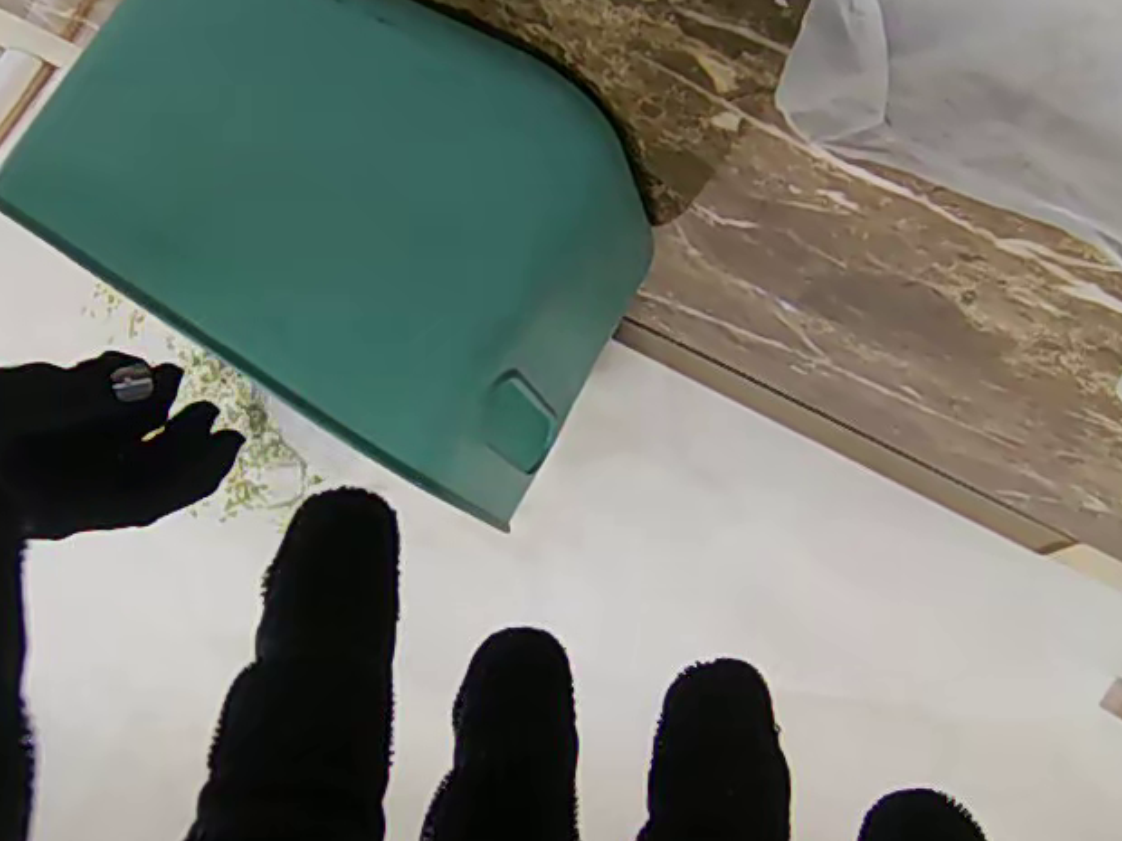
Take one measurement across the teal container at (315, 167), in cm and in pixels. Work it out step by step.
Physical size ≈ 14.1 cm
Edges: (239, 367), (461, 23)
Size in pixels = √((461 - 239)² + (367 - 23)²) = 409 px
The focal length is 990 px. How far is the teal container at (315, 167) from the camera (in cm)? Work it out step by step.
Depth = focal length · physical size / size in pixels = 990 · 14.1 / 409 = 34.1 cm
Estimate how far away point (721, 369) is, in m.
0.602
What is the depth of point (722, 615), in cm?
62.5
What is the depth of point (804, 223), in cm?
34.7
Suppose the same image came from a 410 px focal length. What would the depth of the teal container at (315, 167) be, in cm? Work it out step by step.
Depth = focal length · physical size / size in pixels = 410 · 14.1 / 409 = 14.1 cm
